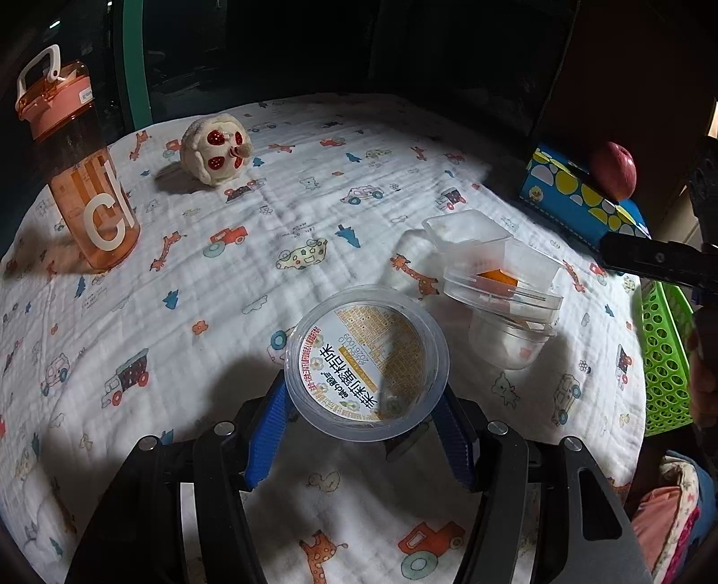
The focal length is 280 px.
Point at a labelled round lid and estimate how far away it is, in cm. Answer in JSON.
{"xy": [366, 362], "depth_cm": 11.8}
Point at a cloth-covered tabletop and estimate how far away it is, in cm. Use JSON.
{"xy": [189, 288], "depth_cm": 19.4}
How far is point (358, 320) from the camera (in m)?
0.126
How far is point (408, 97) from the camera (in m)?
0.607
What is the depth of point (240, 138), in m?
0.255
